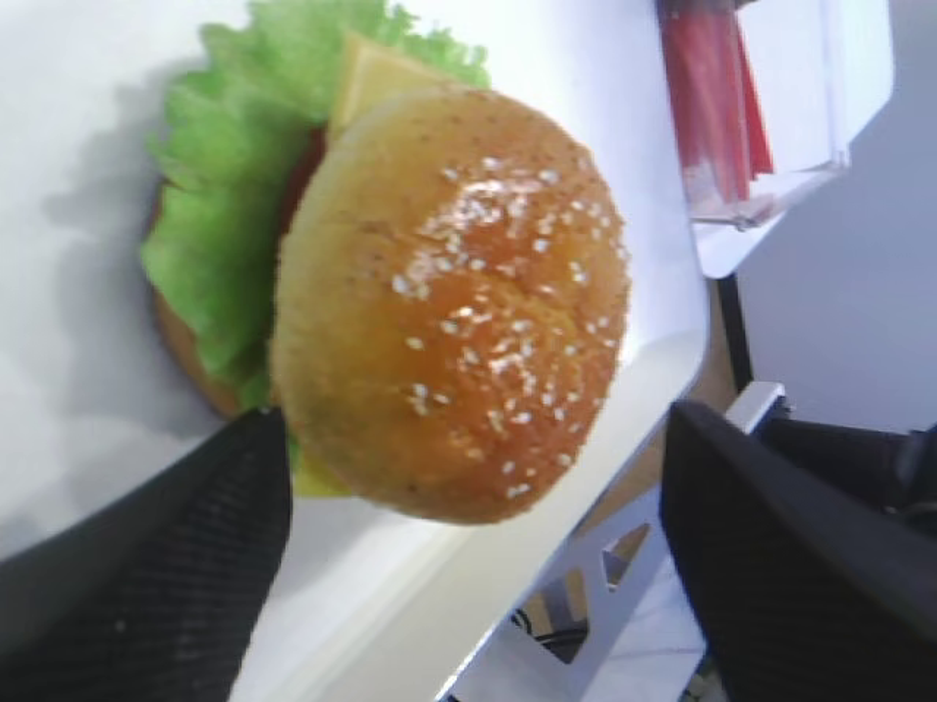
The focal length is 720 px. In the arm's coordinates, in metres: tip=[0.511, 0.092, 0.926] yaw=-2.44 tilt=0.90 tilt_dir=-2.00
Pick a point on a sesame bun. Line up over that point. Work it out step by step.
Sesame bun: pixel (454, 284)
Where the gripper would land: (476, 485)
Offset right in the picture ≈ -0.006 m
Offset up in the picture ≈ 0.034 m
Picture right, in the arm's axes = (cos(yaw), sin(yaw)) = (cos(-2.44), sin(-2.44)) = (-0.764, -0.645)
Picture up, in the arm's axes = (-sin(yaw), cos(yaw)) = (0.645, -0.764)
Move = offset right × picture right + offset up × picture up = -0.006 × (-0.764, -0.645) + 0.034 × (0.645, -0.764) = (0.027, -0.022) m
Target = tip + move = (0.511, 0.092) + (0.027, -0.022) = (0.538, 0.070) m
Length of the move = √(0.027² + (-0.022)²) = 0.035 m
Already lined up (within 0.02 m)? 0.035 ≥ 0.02, so no
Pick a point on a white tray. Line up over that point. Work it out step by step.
White tray: pixel (385, 598)
Where the gripper would land: (476, 485)
Offset right in the picture ≈ 0.052 m, ignoring height (the point only appears left of the landing spot because of the viewpoint)
Offset up in the picture ≈ -0.058 m
Picture right, in the arm's axes = (cos(yaw), sin(yaw)) = (cos(-2.44), sin(-2.44)) = (-0.764, -0.645)
Picture up, in the arm's axes = (-sin(yaw), cos(yaw)) = (0.645, -0.764)
Move = offset right × picture right + offset up × picture up = 0.052 × (-0.764, -0.645) + (-0.058) × (0.645, -0.764) = (-0.077, 0.011) m
Target = tip + move = (0.511, 0.092) + (-0.077, 0.011) = (0.434, 0.103) m
Length of the move = √((-0.077)² + 0.011²) = 0.078 m
Already lined up (within 0.02 m)? 0.078 ≥ 0.02, so no
